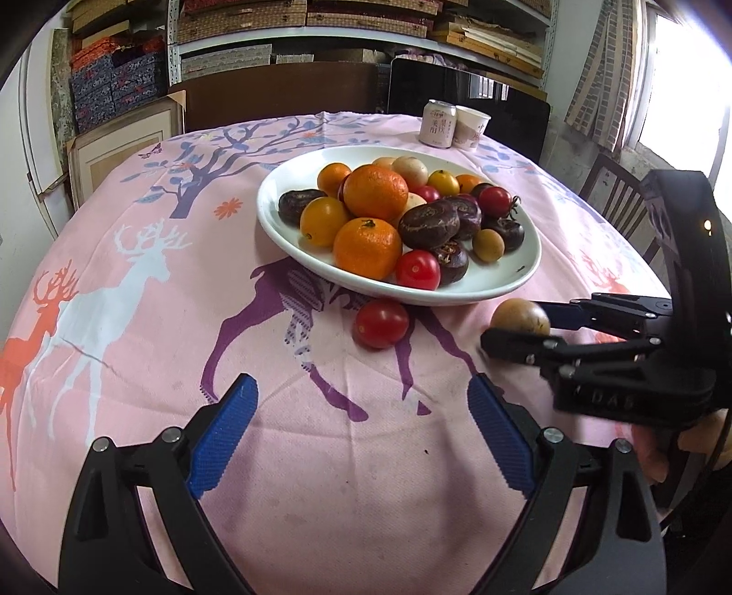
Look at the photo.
* **the drink can near x=437, y=123 distance from lens:** 0.427 m
* **depth reading for the spot at x=315, y=304:** 0.187 m
* **farther target (the paper cup near x=470, y=128, the spot at x=239, y=85):** The spot at x=239, y=85
* **less depth (the table near x=137, y=330 vs the spot at x=265, y=436):** The spot at x=265, y=436
* **camera depth of the red tomato near x=382, y=322:** 0.155 m
